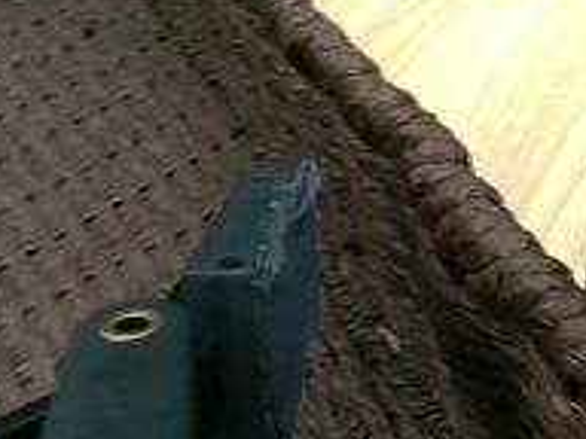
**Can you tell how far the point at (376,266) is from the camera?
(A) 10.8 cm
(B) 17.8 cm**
(B)

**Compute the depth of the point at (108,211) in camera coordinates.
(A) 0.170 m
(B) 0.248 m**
(B)

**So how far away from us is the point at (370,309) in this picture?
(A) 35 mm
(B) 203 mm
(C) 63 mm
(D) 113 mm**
(B)

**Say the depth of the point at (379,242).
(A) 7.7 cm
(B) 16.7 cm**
(B)

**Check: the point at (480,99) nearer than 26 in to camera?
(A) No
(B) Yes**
(B)

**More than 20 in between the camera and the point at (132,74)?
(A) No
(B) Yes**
(A)

